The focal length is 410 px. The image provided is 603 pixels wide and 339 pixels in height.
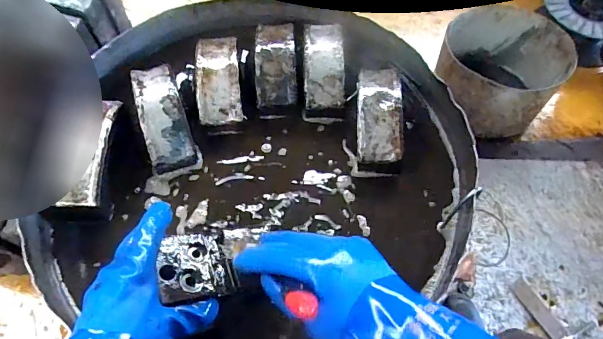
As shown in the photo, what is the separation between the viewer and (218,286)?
0.44 m

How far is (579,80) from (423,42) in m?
0.49

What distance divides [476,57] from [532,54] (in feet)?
0.45

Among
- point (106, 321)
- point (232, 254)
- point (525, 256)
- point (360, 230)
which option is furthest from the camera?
point (525, 256)

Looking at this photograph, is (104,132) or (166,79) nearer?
(104,132)

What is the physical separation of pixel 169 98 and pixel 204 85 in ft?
0.17

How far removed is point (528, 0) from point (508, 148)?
1.711ft

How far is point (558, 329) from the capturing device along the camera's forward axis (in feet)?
2.64

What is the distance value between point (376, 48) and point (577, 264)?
0.66 m

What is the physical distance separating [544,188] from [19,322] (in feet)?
3.84

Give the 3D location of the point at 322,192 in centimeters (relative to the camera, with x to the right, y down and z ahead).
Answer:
(2.9, 3.1, 56.1)

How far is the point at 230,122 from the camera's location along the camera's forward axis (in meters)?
0.58

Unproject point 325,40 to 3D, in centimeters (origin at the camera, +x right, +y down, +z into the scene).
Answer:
(3.7, -19.7, 61.8)

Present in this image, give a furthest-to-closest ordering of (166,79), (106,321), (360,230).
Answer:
(166,79) → (360,230) → (106,321)

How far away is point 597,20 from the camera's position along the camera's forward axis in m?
1.07

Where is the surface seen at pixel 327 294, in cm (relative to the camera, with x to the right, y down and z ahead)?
(2.2, 10.4, 33.7)

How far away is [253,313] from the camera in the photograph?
1.606 ft

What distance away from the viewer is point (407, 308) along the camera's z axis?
0.32m

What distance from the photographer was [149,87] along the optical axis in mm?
580

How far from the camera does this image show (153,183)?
57.2cm

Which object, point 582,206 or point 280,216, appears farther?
point 582,206

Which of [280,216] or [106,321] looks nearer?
[106,321]

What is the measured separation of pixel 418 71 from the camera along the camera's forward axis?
0.61 metres
